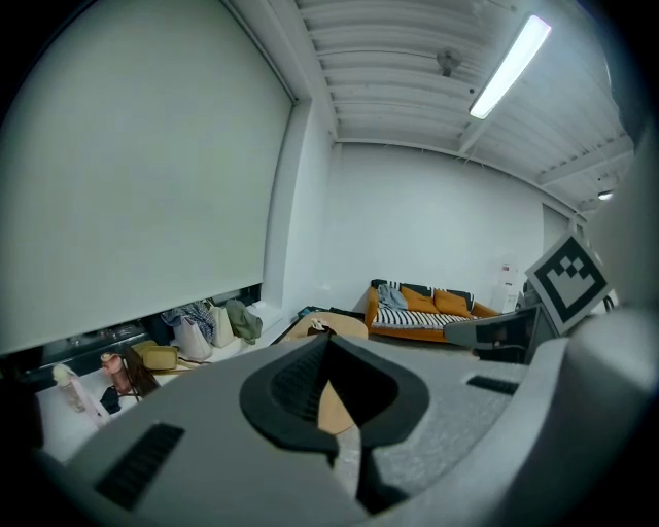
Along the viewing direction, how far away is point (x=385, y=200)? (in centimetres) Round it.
210 centimetres.
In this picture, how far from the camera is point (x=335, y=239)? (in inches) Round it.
90 inches.
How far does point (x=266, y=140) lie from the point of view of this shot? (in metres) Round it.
1.03 metres.
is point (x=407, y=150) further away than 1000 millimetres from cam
Yes.
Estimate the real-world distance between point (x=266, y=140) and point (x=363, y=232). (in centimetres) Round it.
165 centimetres.
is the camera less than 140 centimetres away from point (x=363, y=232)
No.
